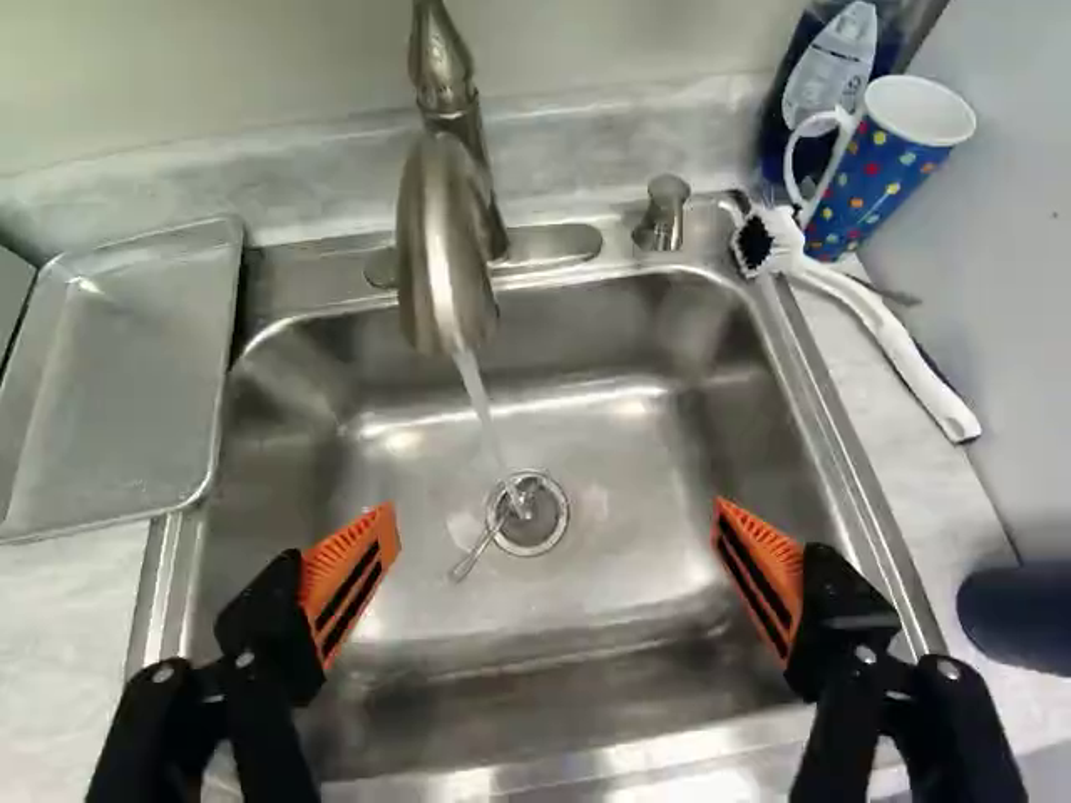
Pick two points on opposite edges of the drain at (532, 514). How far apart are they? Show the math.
Real size ≈ 11.0 cm
Opposite edges: (487, 514), (568, 514)
Apparent size = 568 − 487 = 81 px
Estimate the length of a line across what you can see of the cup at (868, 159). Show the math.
Real size ≈ 10.5 cm
Opposite edges: (822, 112), (906, 198)
Apparent size = √((906 − 822)² + (198 − 112)²) = 120 px
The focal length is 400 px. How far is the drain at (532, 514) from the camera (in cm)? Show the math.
Distance from the camera = focal length × real size ÷ apparent size = 400 × 11.0 ÷ 81 = 54.3 cm
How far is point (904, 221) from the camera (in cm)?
38.4
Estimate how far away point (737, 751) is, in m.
0.276
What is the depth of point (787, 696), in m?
0.301
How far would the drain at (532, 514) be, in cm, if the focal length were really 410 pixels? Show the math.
Distance from the camera = focal length × real size ÷ apparent size = 410 × 11.0 ÷ 81 = 55.7 cm
